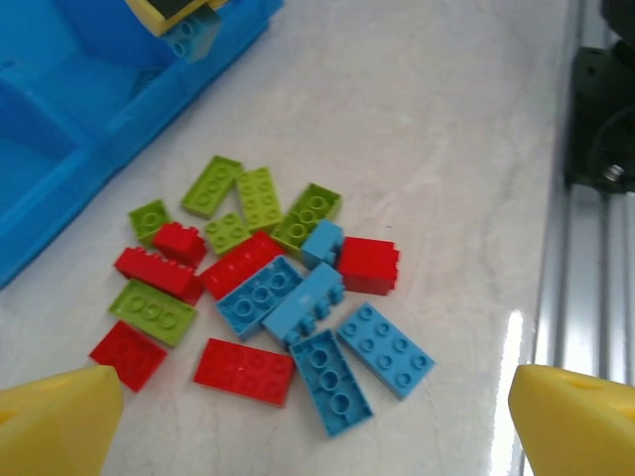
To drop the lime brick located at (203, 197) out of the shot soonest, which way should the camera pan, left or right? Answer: Right.
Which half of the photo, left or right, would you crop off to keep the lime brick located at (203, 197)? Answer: Right.
